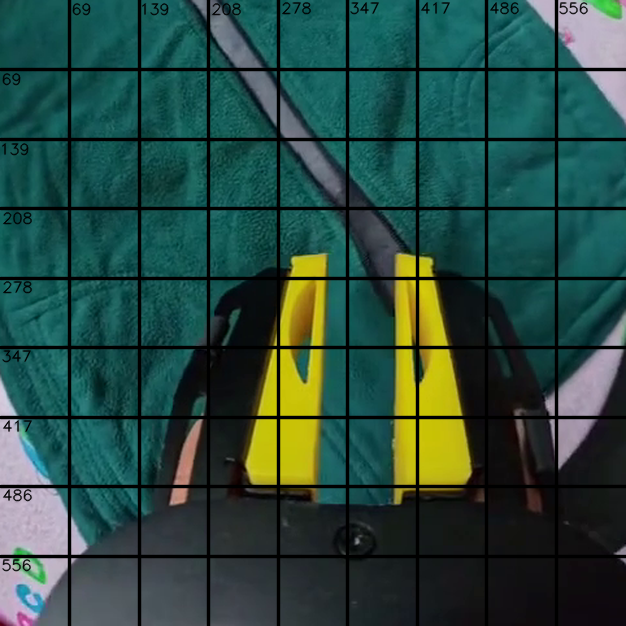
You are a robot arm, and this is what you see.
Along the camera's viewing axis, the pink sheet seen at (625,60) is 258 mm out.
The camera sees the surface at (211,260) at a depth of 227 mm.
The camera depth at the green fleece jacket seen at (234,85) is 228 mm.
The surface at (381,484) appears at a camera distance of 227 mm.
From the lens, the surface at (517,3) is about 221 mm away.
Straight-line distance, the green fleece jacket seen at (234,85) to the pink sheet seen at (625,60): 442 mm.
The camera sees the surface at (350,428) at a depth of 228 mm.
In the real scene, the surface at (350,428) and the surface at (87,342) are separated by 183 mm, point to point.
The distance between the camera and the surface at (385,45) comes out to 229 mm.
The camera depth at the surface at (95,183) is 222 mm.
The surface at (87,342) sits 225 mm from the camera.
